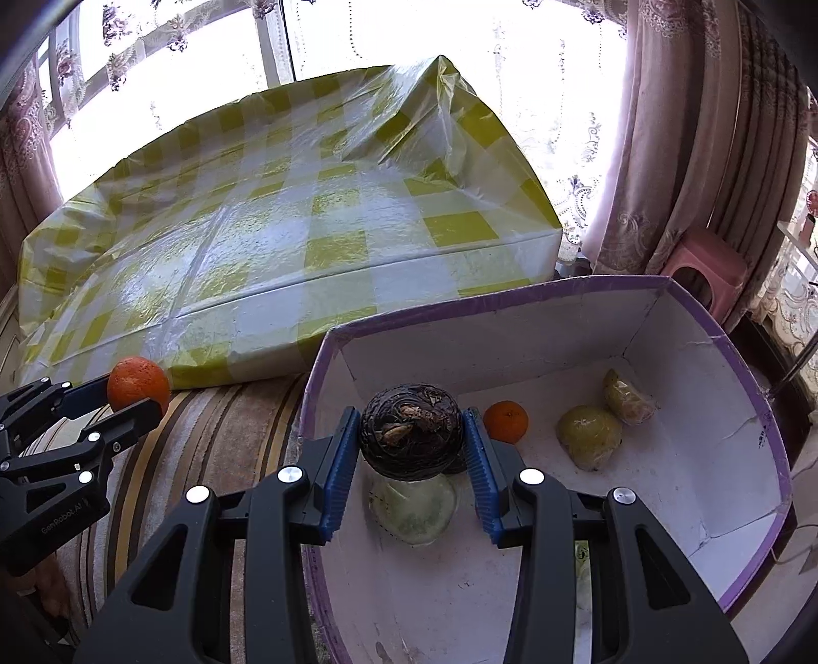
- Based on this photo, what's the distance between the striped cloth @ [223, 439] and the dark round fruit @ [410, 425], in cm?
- Around 13.2 centimeters
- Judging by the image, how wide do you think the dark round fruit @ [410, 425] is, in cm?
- Around 3.7 centimeters
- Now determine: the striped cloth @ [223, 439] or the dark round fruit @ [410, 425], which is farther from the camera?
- The striped cloth
